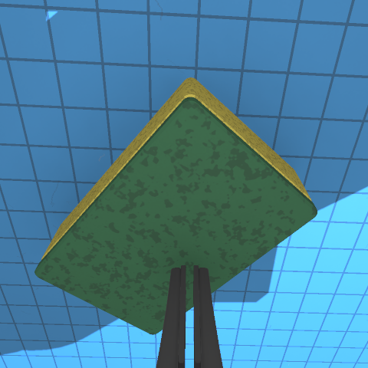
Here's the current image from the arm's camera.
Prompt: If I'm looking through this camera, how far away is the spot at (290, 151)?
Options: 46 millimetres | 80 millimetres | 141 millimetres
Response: 141 millimetres

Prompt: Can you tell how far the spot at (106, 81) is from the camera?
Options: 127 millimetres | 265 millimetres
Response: 127 millimetres

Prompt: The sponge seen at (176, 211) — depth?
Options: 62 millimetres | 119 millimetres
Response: 119 millimetres

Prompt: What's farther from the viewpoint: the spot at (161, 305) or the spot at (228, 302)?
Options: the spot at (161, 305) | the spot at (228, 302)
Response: the spot at (228, 302)

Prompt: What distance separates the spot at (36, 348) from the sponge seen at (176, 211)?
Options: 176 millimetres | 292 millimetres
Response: 176 millimetres

